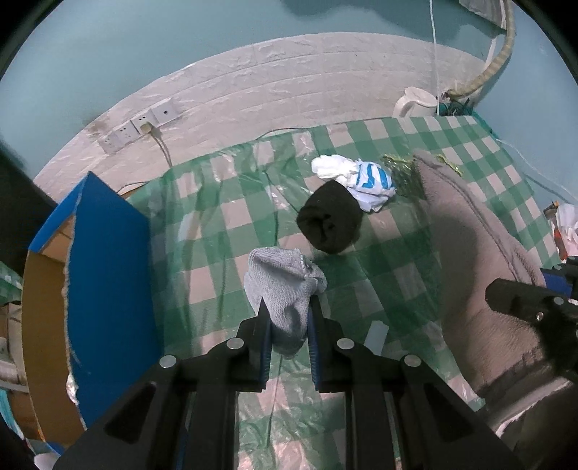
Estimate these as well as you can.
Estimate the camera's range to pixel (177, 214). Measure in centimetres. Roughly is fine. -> around 24 centimetres
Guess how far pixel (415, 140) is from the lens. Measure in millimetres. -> around 263 millimetres
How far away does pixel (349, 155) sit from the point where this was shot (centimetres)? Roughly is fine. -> around 26 centimetres
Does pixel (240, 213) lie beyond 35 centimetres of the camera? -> no
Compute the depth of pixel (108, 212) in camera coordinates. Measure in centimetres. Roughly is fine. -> around 17 centimetres
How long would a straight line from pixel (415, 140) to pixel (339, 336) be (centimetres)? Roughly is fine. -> around 31 centimetres
